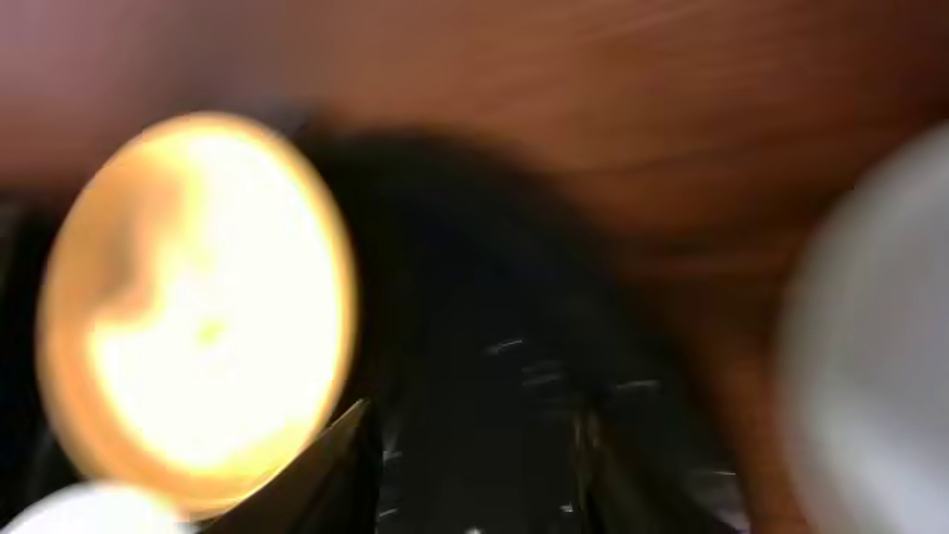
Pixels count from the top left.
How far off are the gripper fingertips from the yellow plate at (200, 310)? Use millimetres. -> 215 mm
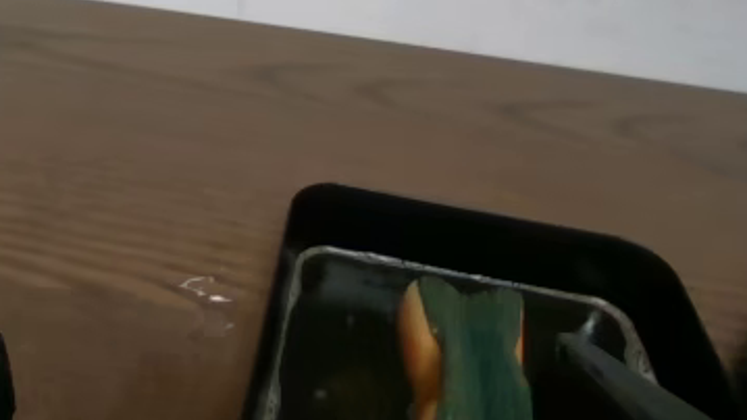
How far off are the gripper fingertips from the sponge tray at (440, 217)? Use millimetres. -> 258 mm
